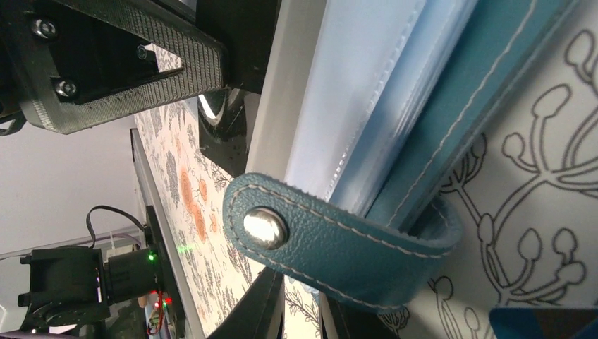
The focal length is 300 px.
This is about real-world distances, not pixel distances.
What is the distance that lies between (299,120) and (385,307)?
0.054m

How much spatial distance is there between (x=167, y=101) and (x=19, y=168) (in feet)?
2.036

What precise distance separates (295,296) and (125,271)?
0.349m

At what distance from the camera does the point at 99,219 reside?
0.669m

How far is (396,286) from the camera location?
5.6 cm

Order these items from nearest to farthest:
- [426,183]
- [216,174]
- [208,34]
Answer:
[426,183], [208,34], [216,174]

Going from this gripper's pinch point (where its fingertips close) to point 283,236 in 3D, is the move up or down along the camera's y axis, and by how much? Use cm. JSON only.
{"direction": "up", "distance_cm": 2.2}

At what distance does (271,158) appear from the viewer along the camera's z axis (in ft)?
0.338

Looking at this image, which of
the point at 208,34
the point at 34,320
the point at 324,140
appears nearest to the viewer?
the point at 324,140

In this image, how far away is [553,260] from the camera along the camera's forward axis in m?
0.049

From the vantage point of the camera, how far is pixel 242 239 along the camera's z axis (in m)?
0.058

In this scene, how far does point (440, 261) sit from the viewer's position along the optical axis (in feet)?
0.180

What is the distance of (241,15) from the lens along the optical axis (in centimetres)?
9.9

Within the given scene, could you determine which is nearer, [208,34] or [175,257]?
[208,34]

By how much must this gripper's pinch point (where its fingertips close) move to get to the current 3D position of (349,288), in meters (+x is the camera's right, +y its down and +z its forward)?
(0.007, -0.012, -0.038)

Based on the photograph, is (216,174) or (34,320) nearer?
(216,174)

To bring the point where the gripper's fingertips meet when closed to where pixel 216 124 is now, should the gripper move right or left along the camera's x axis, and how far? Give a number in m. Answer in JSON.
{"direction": "left", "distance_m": 0.036}

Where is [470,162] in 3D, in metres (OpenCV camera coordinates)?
(0.033, -0.002, 0.058)

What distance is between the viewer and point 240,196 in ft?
0.187

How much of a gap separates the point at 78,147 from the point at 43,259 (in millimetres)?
304

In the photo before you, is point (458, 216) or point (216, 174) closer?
point (458, 216)

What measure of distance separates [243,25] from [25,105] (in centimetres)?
9.6

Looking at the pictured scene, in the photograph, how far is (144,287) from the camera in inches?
15.53

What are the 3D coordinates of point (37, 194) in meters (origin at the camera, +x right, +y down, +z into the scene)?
(-0.510, 0.043, 0.580)

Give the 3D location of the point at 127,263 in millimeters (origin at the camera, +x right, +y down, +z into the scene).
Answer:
(-224, 119, 390)

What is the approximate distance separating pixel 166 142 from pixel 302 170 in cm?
27.4

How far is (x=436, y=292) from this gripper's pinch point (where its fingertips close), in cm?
4.0
